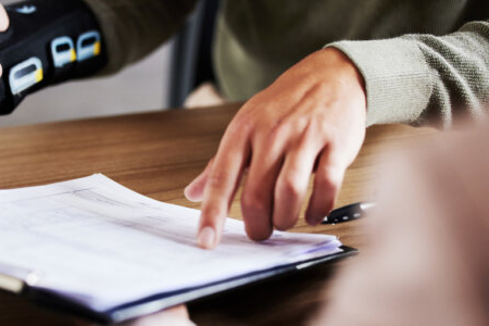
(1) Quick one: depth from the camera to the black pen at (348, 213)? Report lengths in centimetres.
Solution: The depth is 74.9 cm.
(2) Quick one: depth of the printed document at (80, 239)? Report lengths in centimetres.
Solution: The depth is 61.4 cm.
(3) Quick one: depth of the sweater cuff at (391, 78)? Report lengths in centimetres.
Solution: The depth is 73.5 cm.
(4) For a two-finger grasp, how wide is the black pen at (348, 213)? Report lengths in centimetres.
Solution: 1.2 cm or so.
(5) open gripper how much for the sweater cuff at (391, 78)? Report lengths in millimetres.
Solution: Roughly 73 mm.
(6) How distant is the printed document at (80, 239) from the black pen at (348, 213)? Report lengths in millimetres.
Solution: Somewhere around 240 mm.
